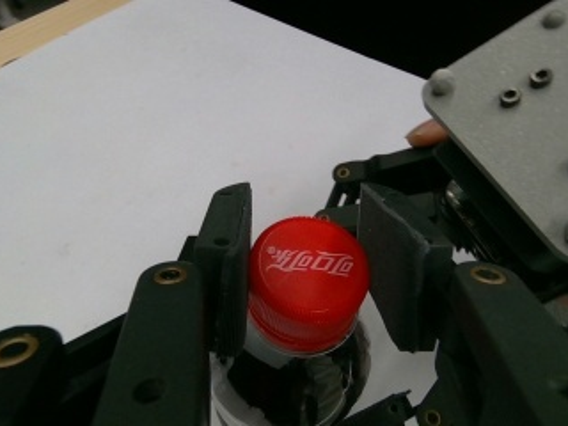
Q1. Of the spot at pixel (563,309) and the red cap at (306,277), is the latter farther from the camera?
A1. Nope.

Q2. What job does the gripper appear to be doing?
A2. Gripping a bottle's cap

Q3. I need the depth offset of the spot at pixel (199,82) relative to the spot at pixel (529,149), please. Give it in centimetres.
A3. 32.1 cm.

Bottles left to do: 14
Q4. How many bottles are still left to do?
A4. There are 14 bottles left to do.

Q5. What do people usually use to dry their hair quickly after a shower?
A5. A hair dryer

Q6. Camera distance of the spot at pixel (4,87) (centimetres)?
A6. 36.3 cm.

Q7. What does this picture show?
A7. It shows a black gripper with its jaws around the red cap of a bottle of dark liquid.

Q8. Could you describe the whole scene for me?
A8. A black gripper has its two jaws on either side of the red cap of a bottle holding dark liquid. The bottle is over a plain white surface, with a strip of light wood at the top left. A grey plate with bolts and what looks like a fingertip are on the right.

